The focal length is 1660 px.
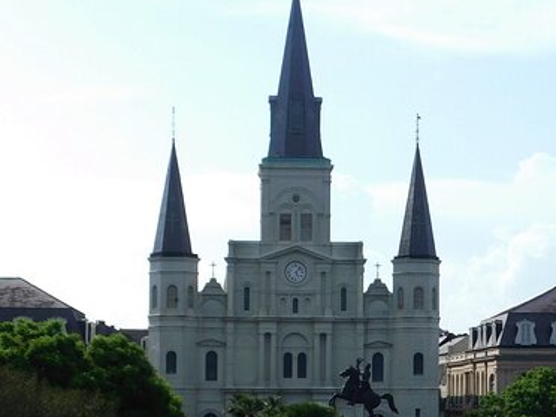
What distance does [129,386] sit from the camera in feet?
260

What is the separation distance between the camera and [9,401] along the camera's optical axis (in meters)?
49.2

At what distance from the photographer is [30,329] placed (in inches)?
2997

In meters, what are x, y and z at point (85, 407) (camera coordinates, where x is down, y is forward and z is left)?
(6.45, 53.76, 6.24)

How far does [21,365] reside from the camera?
227ft

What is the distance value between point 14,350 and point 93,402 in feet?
51.2

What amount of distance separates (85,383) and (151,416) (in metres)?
7.95

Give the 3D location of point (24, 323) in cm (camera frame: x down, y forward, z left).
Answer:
(539, 7763, 1187)

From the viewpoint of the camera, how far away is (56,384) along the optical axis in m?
70.4

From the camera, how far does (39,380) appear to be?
224 feet

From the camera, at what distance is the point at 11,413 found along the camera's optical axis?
48862 mm

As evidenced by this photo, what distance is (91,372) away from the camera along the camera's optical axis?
75.8 m

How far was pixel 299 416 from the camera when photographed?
213ft

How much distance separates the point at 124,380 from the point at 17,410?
30.5 m

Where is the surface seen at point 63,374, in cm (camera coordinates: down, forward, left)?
(725, 7236, 937)
